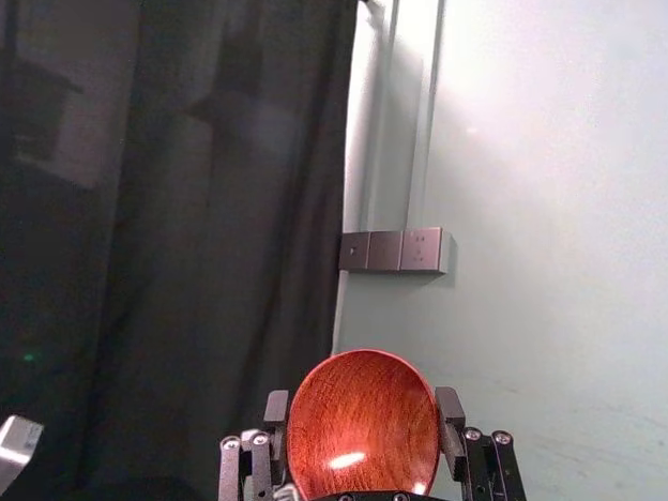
Quick one: the spot at pixel [185, 179] or the spot at pixel [364, 192], which is farther out from the camera?
=> the spot at pixel [364, 192]
In this picture, how far from the camera is the spot at pixel [475, 268]?
=> 79.9 cm
Could you tell me how far apart the spot at pixel [185, 179] and the spot at pixel [166, 261] really are?
=> 16.8 cm
what depth is the spot at pixel [248, 334] at
=> 90.8 cm
